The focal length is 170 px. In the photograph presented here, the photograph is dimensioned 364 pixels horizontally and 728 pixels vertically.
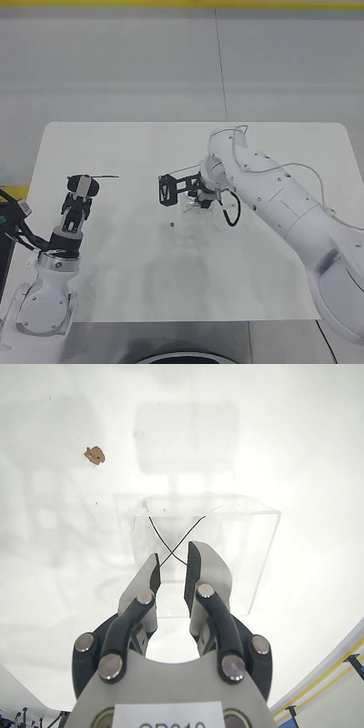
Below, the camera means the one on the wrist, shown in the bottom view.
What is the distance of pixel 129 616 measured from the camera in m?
0.07

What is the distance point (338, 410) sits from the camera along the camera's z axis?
10.8 centimetres

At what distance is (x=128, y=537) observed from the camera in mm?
149

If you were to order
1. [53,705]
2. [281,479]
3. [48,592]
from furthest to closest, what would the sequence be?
[53,705] > [48,592] > [281,479]

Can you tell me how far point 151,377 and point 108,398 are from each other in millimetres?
30

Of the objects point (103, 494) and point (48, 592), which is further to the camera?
point (48, 592)

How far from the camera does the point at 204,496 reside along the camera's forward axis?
0.14 m

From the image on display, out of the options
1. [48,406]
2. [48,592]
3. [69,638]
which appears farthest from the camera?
[69,638]

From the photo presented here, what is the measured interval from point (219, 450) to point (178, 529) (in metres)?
0.07

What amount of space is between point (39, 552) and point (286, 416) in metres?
0.23

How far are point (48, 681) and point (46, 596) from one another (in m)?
0.23

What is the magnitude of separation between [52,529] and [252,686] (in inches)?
6.85

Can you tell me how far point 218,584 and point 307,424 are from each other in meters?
0.13

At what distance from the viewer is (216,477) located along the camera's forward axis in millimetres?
128

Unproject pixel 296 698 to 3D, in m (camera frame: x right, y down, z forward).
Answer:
(1.533, 2.050, 2.140)

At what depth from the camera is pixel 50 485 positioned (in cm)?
12.3

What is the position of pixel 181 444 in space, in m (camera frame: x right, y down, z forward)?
(-0.001, -0.071, 0.115)

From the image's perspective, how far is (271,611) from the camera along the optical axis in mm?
211

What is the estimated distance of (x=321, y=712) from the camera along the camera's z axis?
189.5 cm

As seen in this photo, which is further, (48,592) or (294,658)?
(294,658)

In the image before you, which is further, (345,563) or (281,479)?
(345,563)

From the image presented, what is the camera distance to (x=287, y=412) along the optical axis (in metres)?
0.11

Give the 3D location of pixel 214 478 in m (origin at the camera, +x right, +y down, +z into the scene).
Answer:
(0.024, -0.051, 0.129)
